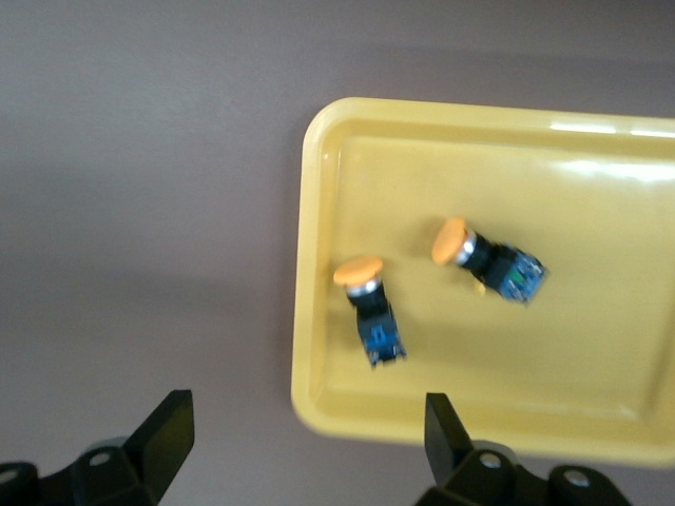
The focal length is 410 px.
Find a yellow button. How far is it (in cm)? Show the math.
Pixel: (362, 269)
Edge pixels: (335, 281), (382, 262)
Size in the image = √((382 - 335)² + (281 - 262)²) = 51 px
Physical size ≈ 3.9 cm
Depth = focal length × physical size / size in the image = 410 × 3.9 / 51 = 31.4 cm
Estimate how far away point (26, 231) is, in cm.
34.4
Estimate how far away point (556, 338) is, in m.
0.339
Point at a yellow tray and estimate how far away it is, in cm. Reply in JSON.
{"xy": [565, 374], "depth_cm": 34.6}
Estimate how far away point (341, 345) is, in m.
0.351
